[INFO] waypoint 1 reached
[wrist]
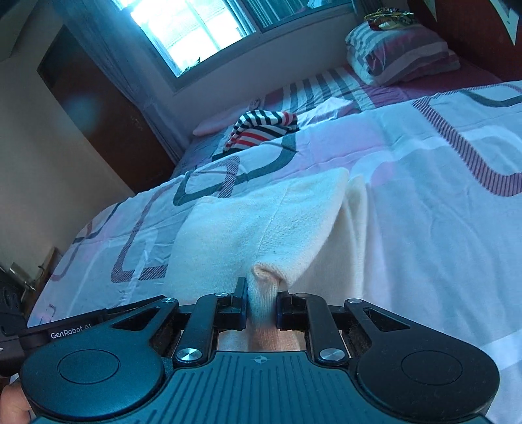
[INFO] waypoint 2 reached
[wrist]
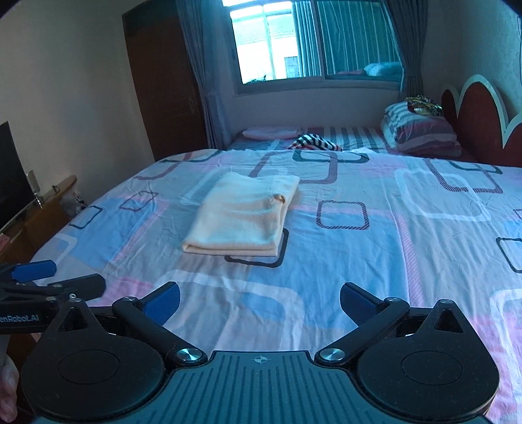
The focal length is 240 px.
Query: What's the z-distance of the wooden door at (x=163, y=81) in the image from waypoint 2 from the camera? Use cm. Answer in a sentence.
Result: The camera is 212.5 cm from the wooden door at (x=163, y=81) in the image from waypoint 2.
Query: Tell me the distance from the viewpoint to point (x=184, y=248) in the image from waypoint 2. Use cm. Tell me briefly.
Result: 43.3 cm from the camera.
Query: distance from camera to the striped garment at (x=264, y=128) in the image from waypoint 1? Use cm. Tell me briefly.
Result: Depth: 80.8 cm.
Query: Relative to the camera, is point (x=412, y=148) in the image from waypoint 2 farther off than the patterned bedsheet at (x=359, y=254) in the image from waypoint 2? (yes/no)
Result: yes
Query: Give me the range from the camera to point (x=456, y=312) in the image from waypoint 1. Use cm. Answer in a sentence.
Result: That's 11.7 cm.
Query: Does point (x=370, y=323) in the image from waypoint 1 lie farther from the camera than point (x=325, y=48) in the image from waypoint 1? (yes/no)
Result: no
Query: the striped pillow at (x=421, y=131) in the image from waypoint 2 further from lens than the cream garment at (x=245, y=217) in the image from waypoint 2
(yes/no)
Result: yes
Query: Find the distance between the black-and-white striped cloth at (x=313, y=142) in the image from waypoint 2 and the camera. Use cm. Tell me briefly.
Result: Estimated at 120.9 cm.
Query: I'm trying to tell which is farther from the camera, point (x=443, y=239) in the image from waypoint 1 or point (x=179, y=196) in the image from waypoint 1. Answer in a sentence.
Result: Point (x=179, y=196) in the image from waypoint 1 is the farther one.
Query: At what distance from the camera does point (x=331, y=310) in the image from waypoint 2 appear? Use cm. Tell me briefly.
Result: 29.8 cm from the camera.
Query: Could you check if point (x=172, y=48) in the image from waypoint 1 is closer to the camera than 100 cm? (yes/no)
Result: no
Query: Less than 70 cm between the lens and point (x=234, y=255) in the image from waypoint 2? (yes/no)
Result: yes
